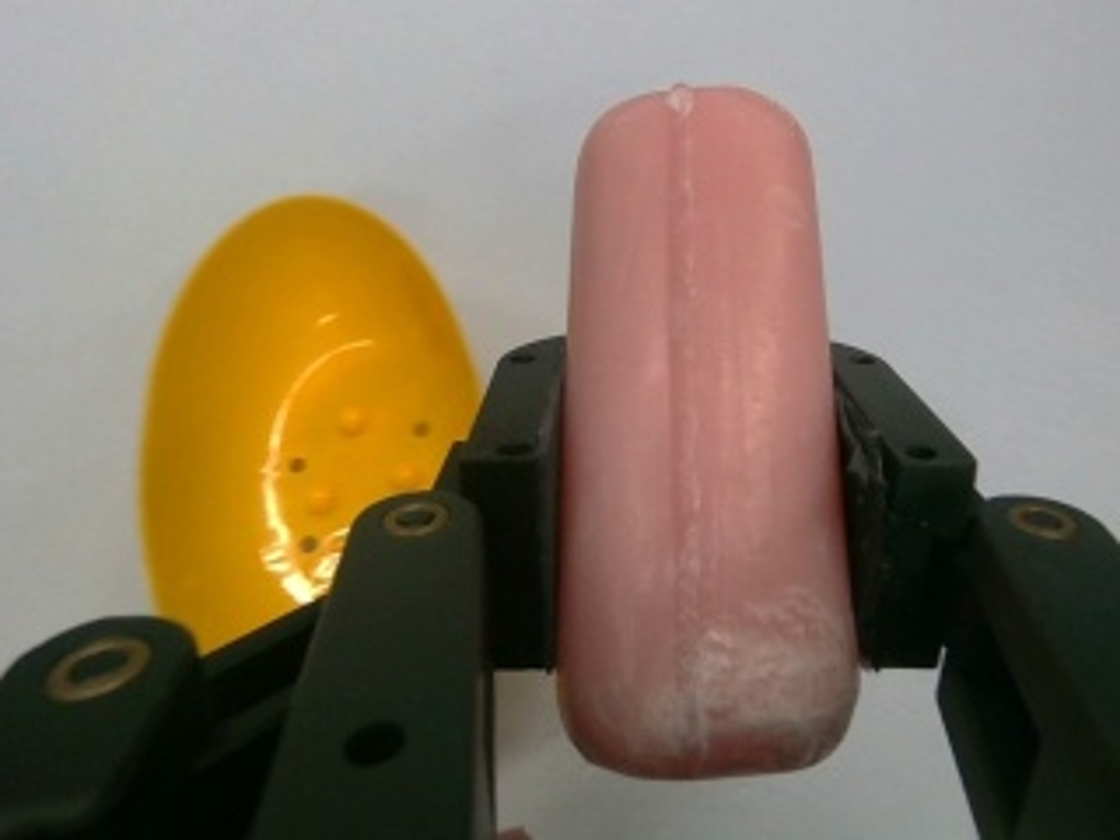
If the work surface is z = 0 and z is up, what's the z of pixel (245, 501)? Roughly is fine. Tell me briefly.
Relative to the work surface, the height of pixel (245, 501) is 29 millimetres.
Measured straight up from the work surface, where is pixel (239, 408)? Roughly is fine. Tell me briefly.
Pixel (239, 408) is 34 millimetres above the work surface.
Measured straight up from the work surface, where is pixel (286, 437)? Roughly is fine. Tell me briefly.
Relative to the work surface, the height of pixel (286, 437) is 25 millimetres.
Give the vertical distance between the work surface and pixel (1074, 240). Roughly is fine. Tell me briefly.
Measured up from the work surface, pixel (1074, 240) is at 0 millimetres.
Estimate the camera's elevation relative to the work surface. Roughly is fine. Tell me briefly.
The camera is 210 millimetres above the work surface.
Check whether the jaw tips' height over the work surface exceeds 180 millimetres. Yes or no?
no
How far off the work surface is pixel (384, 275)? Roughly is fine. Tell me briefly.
Relative to the work surface, the height of pixel (384, 275) is 41 millimetres.
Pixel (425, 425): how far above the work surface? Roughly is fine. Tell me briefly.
Relative to the work surface, the height of pixel (425, 425) is 24 millimetres.
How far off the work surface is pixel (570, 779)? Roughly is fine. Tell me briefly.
Measured up from the work surface, pixel (570, 779) is at 0 millimetres.
